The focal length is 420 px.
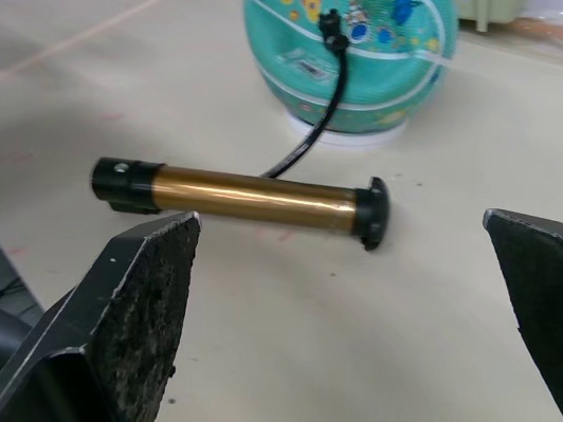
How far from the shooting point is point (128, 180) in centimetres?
26.8

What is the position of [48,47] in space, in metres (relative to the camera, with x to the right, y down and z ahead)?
(-0.295, -0.208, 0.528)

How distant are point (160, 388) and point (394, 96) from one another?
0.261 meters

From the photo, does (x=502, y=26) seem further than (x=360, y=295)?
Yes

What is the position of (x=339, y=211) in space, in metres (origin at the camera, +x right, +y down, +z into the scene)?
(0.036, 0.000, 0.256)

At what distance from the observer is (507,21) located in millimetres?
503

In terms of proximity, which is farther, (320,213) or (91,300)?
(320,213)

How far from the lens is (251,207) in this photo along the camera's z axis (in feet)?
0.868

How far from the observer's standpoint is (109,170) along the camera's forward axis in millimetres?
271

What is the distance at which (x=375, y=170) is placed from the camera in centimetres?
31.3

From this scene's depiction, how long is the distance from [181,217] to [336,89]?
219 millimetres

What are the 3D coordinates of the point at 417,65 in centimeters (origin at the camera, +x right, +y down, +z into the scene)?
(9.5, -10.2, 28.0)

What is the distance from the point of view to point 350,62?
0.303 meters

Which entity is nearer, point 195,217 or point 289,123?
point 195,217

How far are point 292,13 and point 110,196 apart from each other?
197mm

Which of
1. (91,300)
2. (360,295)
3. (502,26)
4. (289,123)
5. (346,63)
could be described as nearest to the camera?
(91,300)

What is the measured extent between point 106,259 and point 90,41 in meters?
0.565

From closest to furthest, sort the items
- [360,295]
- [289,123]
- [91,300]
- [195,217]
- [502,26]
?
[91,300], [195,217], [360,295], [289,123], [502,26]

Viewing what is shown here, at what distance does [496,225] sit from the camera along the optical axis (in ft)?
0.315

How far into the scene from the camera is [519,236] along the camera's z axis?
85mm

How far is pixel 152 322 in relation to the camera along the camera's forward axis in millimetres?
75

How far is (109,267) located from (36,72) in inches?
19.73

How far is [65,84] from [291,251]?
1.124 feet
